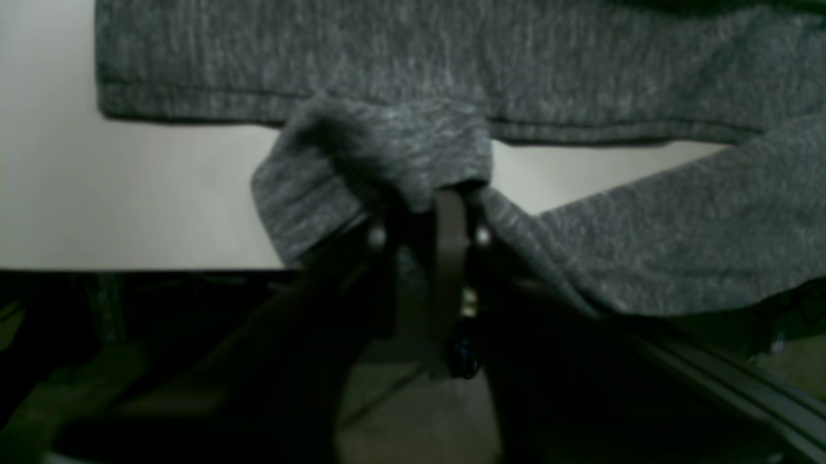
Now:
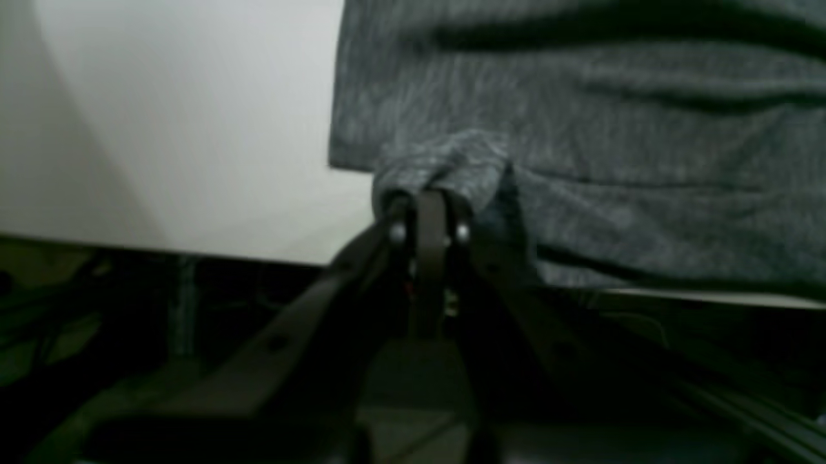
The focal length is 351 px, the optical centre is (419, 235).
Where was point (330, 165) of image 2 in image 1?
[104, 112]
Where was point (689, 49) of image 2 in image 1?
out of view
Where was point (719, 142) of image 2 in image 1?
[677, 59]
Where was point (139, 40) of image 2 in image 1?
out of view
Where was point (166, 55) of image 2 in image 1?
out of view
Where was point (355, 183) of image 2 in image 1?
[154, 140]
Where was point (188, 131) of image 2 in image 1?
out of view
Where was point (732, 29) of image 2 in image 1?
out of view
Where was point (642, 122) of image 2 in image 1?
[576, 31]
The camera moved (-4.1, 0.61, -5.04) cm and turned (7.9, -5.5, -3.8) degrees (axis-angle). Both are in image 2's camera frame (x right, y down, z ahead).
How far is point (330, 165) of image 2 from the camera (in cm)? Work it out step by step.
In image 1: (104, 112)
Lens distortion: small
Corrected for the turn = (104, 112) rotated by (-7.9, 5.5, 3.8) degrees = (177, 154)
Disparity in x = 177 − 330 = -153 px
Pixels from centre = 177 − 419 = -242 px
Depth = (focal length × move right − pixels from centre × move ahead) / disparity = (351 × (-4.1) − (-242) × (-5.04)) / (-153) = (-1439.1 − 1219.68) / (-153) = -2658.78 / (-153) = 17.4 cm
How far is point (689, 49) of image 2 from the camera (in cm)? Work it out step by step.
In image 1: out of view, so can't triangulate
Depth by eye ≈ 17.8 cm
